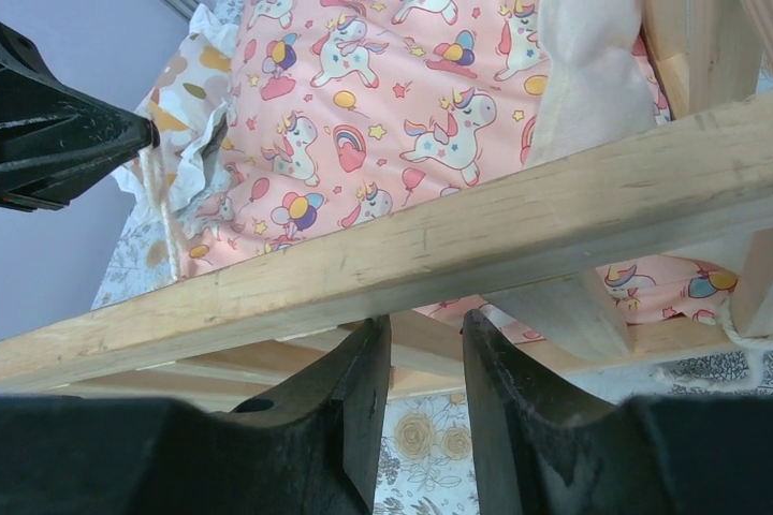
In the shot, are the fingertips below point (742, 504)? no
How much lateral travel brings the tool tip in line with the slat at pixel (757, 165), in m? right by 0.054
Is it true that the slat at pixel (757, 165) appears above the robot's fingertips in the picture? yes
